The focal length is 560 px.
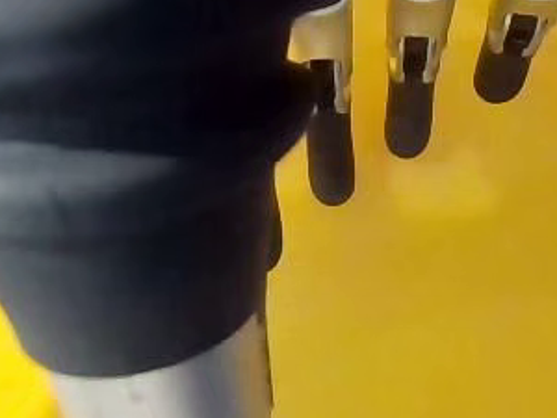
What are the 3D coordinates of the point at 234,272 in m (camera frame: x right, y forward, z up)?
(-0.004, 0.060, -0.007)

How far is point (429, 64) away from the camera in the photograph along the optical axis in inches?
5.10

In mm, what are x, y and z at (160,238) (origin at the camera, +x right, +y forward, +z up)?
(-11, 54, -3)

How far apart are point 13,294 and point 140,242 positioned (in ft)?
0.05

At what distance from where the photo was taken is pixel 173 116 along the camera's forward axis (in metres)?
0.05

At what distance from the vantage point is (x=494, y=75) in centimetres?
13.8

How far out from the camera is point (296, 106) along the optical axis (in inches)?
2.32

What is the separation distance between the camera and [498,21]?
12.4 centimetres

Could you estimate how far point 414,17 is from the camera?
0.385ft

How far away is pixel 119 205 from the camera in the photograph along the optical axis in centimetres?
5.2

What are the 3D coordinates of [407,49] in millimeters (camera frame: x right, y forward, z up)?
(31, 131, 38)

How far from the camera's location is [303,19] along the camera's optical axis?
0.375ft

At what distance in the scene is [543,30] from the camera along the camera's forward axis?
0.12 metres
